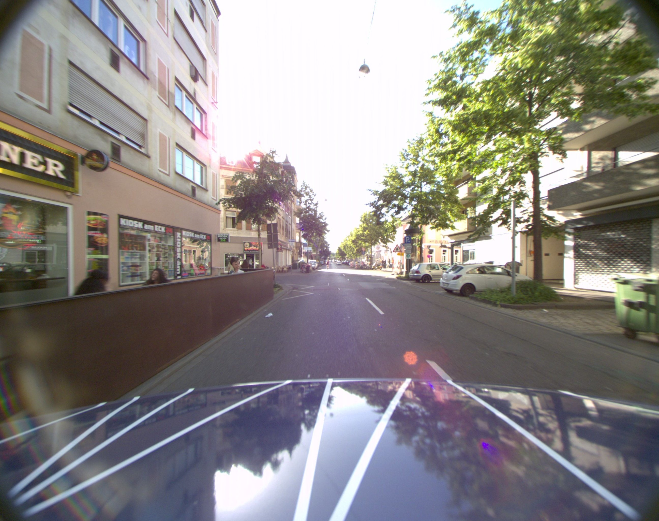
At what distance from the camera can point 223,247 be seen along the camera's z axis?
26.0 m

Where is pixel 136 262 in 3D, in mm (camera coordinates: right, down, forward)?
(-6812, -23, 8103)

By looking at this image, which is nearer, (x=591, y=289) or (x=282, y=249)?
(x=591, y=289)

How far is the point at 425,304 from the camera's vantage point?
931 cm

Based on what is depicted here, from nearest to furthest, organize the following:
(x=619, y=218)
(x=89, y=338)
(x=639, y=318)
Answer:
(x=89, y=338)
(x=639, y=318)
(x=619, y=218)

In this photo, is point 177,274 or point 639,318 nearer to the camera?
point 639,318

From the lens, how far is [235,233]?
26.5 meters

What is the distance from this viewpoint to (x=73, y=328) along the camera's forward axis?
2.20 m

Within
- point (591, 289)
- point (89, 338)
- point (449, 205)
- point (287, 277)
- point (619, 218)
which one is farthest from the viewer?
point (287, 277)

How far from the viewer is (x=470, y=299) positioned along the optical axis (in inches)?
392

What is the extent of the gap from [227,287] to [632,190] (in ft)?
46.3

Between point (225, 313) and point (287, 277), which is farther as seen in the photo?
point (287, 277)

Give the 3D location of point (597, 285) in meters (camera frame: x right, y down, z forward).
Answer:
(12.45, 1.04, 10.78)

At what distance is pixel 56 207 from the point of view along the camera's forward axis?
18.7ft

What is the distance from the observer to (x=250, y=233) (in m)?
27.1

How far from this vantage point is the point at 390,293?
480 inches

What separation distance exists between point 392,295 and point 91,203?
446 inches

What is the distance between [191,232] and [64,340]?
1027 centimetres

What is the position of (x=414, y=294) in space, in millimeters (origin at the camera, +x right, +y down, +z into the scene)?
(4460, 1654, 12358)

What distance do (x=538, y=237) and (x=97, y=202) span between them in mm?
14400

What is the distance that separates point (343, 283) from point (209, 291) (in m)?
13.3

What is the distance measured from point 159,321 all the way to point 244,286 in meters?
3.21

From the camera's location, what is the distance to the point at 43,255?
19.5 ft
